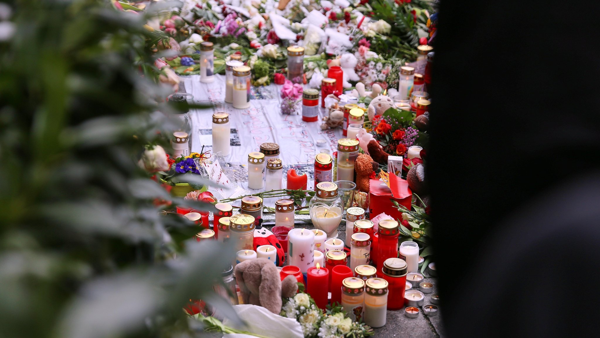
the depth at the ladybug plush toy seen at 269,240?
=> about 2.37 metres
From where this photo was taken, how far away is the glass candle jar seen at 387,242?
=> about 2.39 metres
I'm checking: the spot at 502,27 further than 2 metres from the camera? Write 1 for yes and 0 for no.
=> 0
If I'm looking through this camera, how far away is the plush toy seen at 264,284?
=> about 2.12 metres
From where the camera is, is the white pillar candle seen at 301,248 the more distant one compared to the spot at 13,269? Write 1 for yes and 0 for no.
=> 1
